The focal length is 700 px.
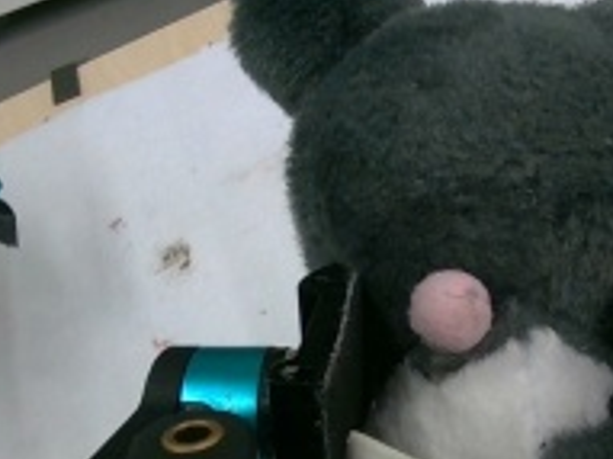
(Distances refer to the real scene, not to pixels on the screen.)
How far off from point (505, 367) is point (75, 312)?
1.134 feet

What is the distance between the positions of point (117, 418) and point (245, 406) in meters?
0.281

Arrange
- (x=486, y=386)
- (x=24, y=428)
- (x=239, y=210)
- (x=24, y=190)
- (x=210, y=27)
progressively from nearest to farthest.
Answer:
(x=486, y=386) → (x=24, y=428) → (x=239, y=210) → (x=24, y=190) → (x=210, y=27)

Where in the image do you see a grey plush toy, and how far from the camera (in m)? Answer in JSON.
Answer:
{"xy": [499, 226], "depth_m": 0.081}

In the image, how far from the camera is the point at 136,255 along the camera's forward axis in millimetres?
407

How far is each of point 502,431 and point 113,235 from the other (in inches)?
14.57

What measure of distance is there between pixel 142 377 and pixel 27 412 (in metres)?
0.059

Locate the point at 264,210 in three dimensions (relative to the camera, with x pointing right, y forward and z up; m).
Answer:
(-0.021, 0.400, 0.010)

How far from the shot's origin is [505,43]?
87 mm

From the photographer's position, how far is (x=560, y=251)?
0.267ft

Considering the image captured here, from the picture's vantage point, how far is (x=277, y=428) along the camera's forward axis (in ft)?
0.241

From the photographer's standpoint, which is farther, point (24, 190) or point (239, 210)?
point (24, 190)

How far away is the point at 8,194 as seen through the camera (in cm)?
47.7

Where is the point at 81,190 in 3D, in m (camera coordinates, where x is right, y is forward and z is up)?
(-0.134, 0.458, 0.022)

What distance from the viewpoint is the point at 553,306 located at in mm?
82

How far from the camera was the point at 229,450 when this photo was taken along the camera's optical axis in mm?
67

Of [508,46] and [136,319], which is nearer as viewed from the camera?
[508,46]

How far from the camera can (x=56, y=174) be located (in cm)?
47.6
